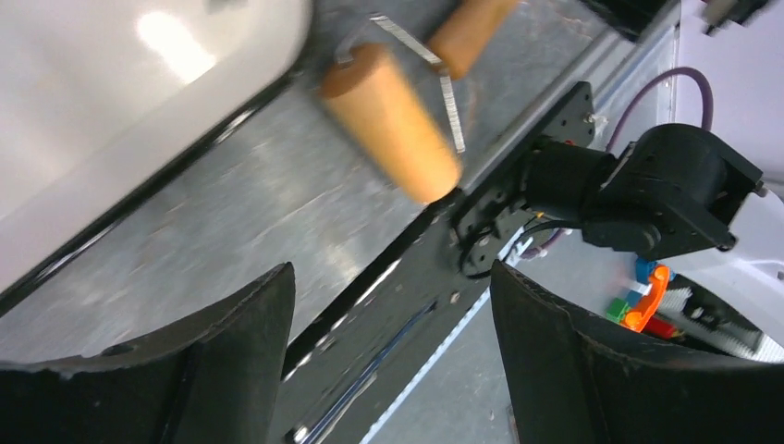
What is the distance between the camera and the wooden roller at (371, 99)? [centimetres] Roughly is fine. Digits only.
20
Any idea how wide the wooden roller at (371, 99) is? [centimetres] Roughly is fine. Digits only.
4
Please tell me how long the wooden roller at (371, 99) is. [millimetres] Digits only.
95
